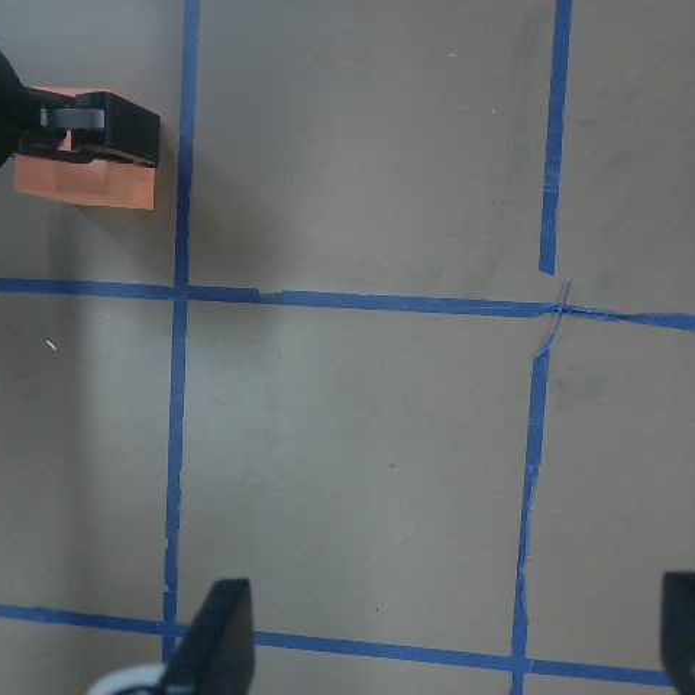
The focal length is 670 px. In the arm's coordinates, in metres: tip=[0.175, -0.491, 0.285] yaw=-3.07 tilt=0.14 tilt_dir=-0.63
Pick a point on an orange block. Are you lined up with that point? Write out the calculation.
Orange block: at (112, 184)
Spot straight below the gripper: (468, 431)
Offset right in the picture: about -0.217 m
Offset up in the picture: about 0.161 m
Picture right, in the arm's axes = (cos(yaw), sin(yaw)) = (cos(-3.07), sin(-3.07)) = (-0.997, -0.072)
Picture up, in the arm's axes = (-sin(yaw), cos(yaw)) = (0.072, -0.997)
Move = offset right * picture right + offset up * picture up = -0.217 * (-0.997, -0.072) + 0.161 * (0.072, -0.997) = (0.228, -0.145) m
New position = tip + move = (0.175, -0.491) + (0.228, -0.145) = (0.403, -0.636) m
Distance to move = sqrt(0.228^2 + (-0.145)^2) = 0.270 m
Lined up (within 0.02 m)? 0.270 >= 0.02, so no
